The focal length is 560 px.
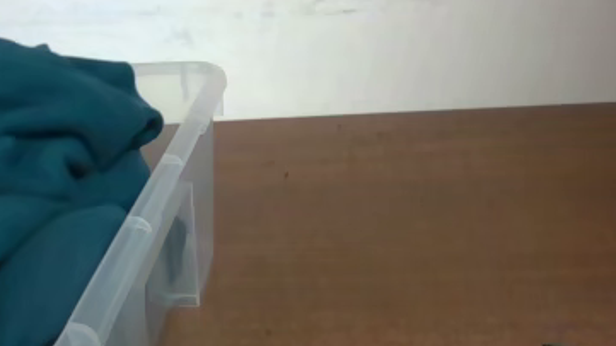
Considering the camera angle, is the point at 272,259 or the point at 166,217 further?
the point at 272,259

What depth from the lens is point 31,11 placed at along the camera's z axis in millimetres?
564

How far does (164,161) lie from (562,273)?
0.942 ft

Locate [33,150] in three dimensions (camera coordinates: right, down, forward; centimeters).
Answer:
(-13.5, -1.1, 25.6)

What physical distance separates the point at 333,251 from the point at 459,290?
90mm

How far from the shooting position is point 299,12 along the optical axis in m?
0.589

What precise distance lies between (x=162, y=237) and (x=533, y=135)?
1.530 feet

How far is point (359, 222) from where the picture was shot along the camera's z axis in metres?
0.447

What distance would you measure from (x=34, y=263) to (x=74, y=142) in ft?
0.297

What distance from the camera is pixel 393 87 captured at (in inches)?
24.99

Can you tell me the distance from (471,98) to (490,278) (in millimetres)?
306

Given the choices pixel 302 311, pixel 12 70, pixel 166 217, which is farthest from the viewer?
pixel 302 311

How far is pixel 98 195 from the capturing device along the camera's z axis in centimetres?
27.1

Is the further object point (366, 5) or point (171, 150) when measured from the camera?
point (366, 5)

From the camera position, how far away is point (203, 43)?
1.959 feet

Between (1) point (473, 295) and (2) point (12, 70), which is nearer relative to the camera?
(2) point (12, 70)

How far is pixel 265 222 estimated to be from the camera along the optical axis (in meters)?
0.446

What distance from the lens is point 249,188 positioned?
0.495m

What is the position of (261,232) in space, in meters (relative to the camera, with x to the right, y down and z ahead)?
(-0.037, 0.047, 0.434)

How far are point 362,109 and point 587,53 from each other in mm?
238

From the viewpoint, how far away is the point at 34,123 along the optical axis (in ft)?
0.879

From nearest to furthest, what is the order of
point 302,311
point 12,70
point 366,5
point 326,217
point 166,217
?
point 166,217 → point 12,70 → point 302,311 → point 326,217 → point 366,5

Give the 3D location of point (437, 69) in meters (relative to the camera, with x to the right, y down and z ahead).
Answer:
(0.137, -0.112, 0.627)
